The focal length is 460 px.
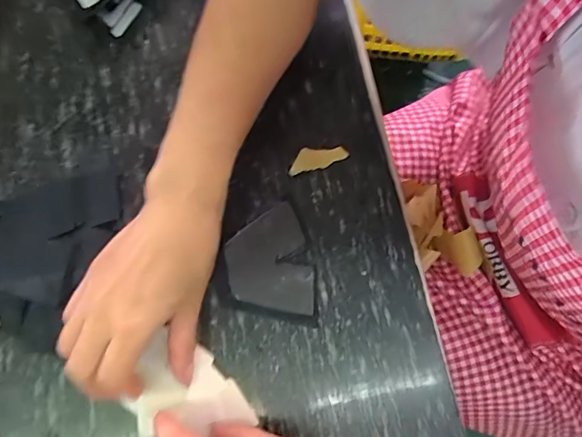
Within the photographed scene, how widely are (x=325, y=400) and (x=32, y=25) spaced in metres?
0.400

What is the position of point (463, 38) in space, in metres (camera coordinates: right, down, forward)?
(0.124, -0.130, 0.329)

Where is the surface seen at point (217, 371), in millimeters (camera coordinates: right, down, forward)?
(-52, 107, 320)

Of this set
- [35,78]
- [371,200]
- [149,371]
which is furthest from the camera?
[35,78]

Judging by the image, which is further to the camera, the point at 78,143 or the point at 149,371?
the point at 78,143

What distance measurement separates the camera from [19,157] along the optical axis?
371 mm

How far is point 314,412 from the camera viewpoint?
0.312m

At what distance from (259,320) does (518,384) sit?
0.876 ft

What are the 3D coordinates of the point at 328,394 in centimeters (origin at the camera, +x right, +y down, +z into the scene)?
(2.6, 12.1, 31.5)

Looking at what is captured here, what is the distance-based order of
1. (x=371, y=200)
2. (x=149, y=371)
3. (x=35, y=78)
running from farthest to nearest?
(x=35, y=78), (x=371, y=200), (x=149, y=371)

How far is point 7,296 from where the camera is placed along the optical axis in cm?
32.9

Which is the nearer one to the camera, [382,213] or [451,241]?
[382,213]

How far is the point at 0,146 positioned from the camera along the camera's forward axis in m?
0.373

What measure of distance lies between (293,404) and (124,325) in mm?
130

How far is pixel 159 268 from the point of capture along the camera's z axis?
264 millimetres

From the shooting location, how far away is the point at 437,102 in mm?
565

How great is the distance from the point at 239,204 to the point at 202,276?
0.291 feet

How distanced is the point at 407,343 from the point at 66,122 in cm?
32.0

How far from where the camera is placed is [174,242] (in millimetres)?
269

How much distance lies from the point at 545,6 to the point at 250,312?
10.30 inches

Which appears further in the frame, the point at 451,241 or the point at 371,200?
the point at 451,241

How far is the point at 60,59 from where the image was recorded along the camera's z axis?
0.393m

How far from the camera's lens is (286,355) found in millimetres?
323
